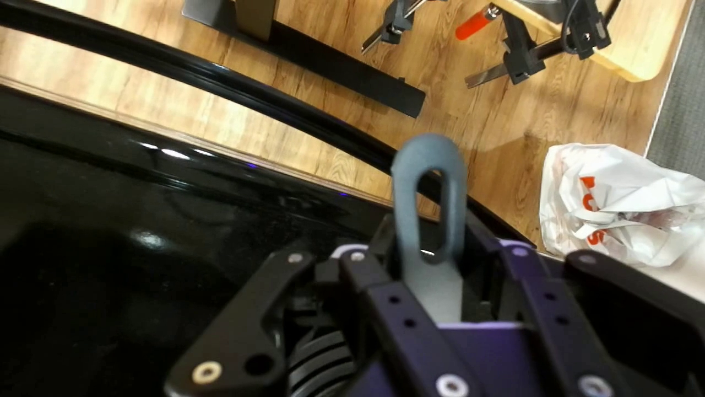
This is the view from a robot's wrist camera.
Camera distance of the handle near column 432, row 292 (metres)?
About 0.15 m.

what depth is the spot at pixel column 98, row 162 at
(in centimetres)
I'd say 23 cm.

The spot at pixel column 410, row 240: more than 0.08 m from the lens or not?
yes

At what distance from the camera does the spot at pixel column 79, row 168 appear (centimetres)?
23 cm, roughly.

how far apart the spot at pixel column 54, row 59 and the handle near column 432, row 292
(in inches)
I'd say 48 in.

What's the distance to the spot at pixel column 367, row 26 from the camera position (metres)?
Depth: 1.19 m.

